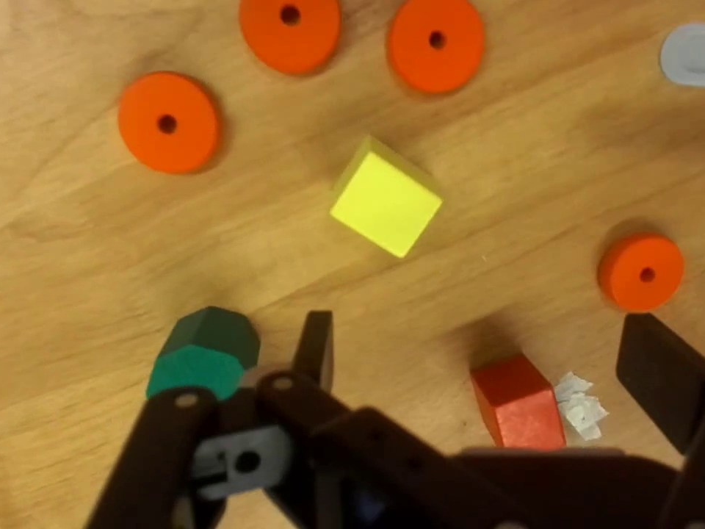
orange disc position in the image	column 626, row 273
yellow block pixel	column 386, row 200
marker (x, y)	No marker in view
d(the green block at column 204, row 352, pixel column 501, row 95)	15.6 cm
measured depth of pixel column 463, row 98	21.9 cm
